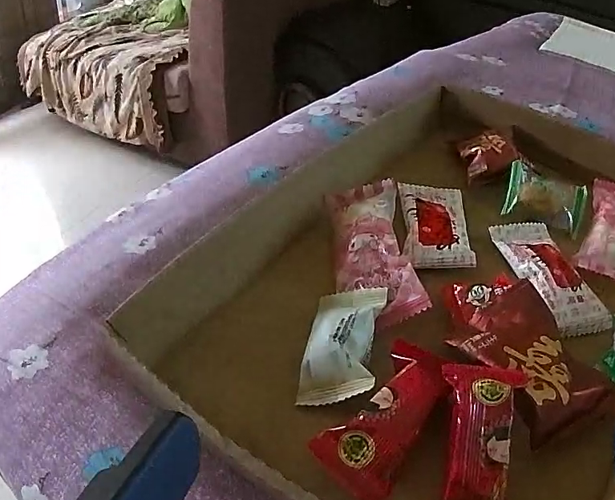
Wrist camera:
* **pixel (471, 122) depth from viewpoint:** 34 centimetres
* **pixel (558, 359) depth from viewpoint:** 17 centimetres
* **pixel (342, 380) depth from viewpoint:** 19 centimetres
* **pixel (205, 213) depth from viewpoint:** 28 centimetres
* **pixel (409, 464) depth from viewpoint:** 17 centimetres
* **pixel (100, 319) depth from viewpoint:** 22 centimetres
